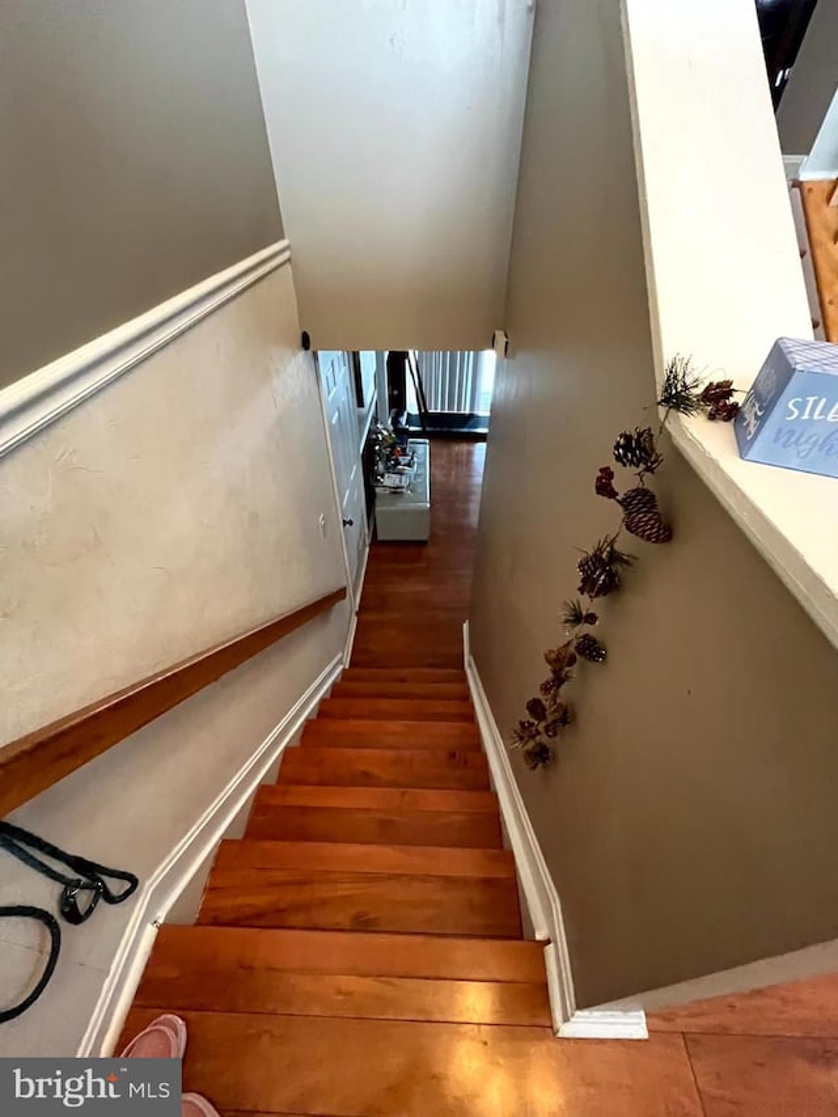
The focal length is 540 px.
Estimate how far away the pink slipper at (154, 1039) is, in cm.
101.4
